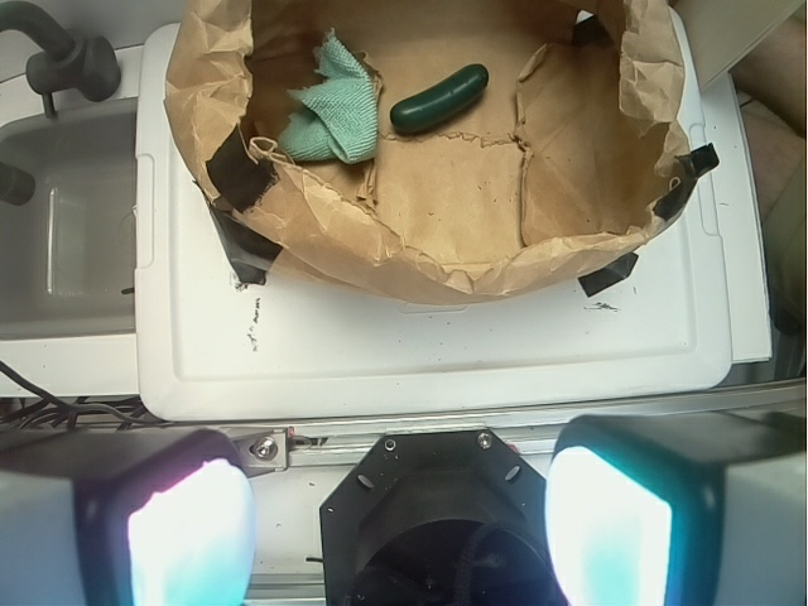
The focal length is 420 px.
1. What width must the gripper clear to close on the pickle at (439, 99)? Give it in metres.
0.025 m
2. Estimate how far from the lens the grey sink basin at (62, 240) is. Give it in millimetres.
301 mm
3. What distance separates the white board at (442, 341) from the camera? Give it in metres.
0.281 m
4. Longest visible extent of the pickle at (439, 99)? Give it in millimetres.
71 mm
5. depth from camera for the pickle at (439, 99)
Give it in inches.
10.6 in
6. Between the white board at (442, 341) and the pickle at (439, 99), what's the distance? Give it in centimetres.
16.1 cm
